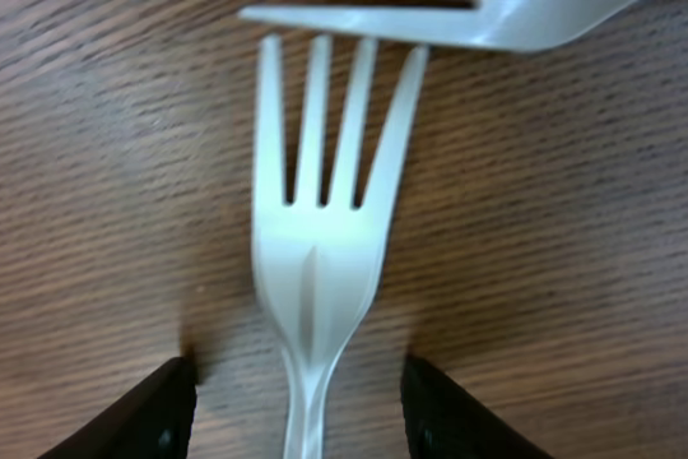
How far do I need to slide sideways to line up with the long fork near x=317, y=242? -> right: 4mm
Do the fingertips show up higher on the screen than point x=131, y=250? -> no
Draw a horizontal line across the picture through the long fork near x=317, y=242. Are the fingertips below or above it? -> below
